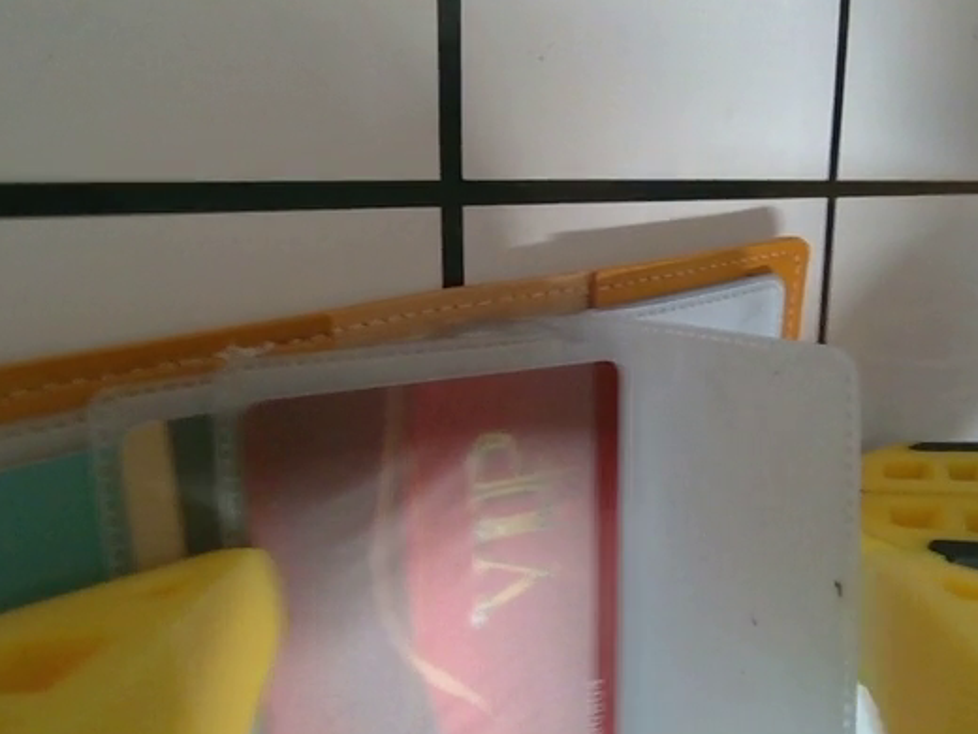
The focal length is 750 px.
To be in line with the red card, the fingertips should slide 1.8 centimeters left.
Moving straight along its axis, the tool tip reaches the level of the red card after 1.3 centimeters.
